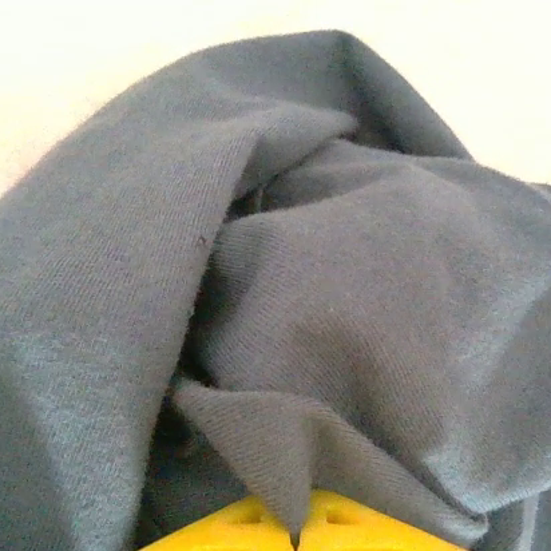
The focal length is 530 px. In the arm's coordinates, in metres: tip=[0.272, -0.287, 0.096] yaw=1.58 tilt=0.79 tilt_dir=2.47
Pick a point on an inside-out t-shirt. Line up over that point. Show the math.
Inside-out t-shirt: at (407, 308)
Where the gripper would land: (161, 469)
Gap right in the picture: about 0.012 m
Gap up in the picture: about 0.036 m
Picture right, in the arm's axes = (cos(yaw), sin(yaw)) = (cos(1.58), sin(1.58)) = (-0.009, 1.000)
Picture up, in the arm's axes = (-sin(yaw), cos(yaw)) = (-1.000, -0.009)
Move = gap right * picture right + gap up * picture up = 0.012 * (-0.009, 1.000) + 0.036 * (-1.000, -0.009) = (-0.036, 0.012) m
Goal = tip + move = (0.272, -0.287) + (-0.036, 0.012) = (0.236, -0.275) m
Length of the move = sqrt((-0.036)^2 + 0.012^2) = 0.038 m
Lined up before moving (within 0.02 m)? 0.038 >= 0.02, so no
